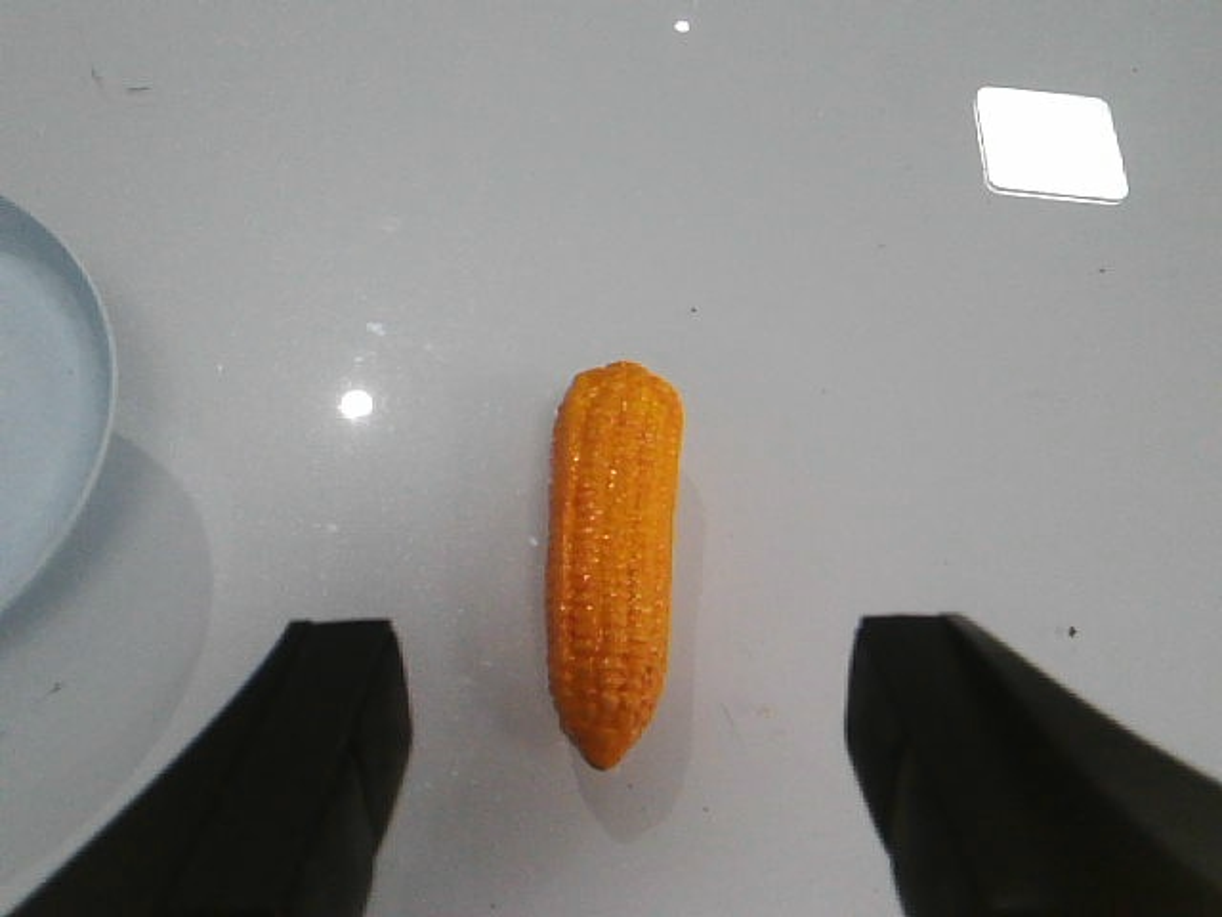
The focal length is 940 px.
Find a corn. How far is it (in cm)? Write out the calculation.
Position in the image: (617, 438)
Edges: (596, 766), (622, 362)
Apparent size = √((622 − 596)² + (766 − 362)²) = 405 px
Real size ≈ 13.5 cm
Distance = focal length × real size / apparent size = 940 × 13.5 / 405 = 31.3 cm
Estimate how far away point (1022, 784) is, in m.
0.084
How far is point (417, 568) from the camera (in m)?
0.333
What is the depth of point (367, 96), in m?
0.447
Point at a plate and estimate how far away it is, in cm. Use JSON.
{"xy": [58, 344], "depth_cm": 36.7}
